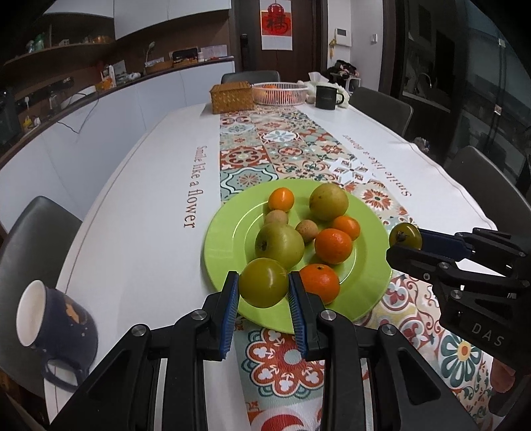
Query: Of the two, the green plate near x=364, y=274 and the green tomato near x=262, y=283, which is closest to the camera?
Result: the green tomato
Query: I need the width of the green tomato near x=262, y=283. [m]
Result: 0.027 metres
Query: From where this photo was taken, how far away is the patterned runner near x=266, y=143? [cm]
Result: 44.4 centimetres
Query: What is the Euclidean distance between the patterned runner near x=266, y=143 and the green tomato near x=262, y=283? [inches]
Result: 15.9 inches
